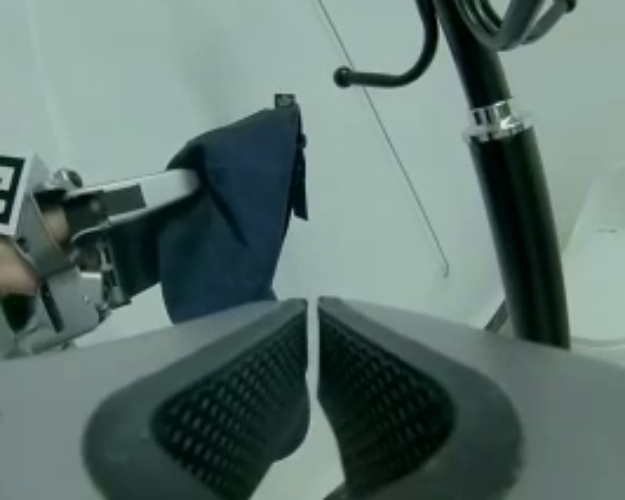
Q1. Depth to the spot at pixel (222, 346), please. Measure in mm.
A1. 90 mm, roughly.

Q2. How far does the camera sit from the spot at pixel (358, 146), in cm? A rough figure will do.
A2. The camera is 91 cm from the spot at pixel (358, 146).

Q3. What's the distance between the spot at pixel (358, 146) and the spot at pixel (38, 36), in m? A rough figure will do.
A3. Estimated: 0.78 m.

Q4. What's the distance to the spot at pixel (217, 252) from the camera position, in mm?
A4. I'd say 294 mm.

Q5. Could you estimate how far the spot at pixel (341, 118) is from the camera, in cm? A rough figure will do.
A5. Depth: 87 cm.

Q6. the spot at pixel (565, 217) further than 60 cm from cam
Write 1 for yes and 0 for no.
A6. 1

